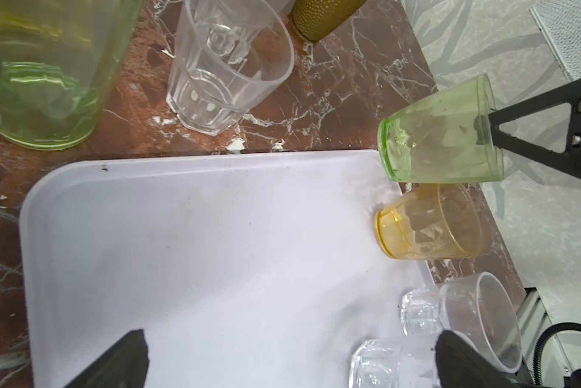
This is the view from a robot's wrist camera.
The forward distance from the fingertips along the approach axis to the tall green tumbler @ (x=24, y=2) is 40 millimeters.
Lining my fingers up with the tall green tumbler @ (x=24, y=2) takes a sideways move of 83 millimeters left.
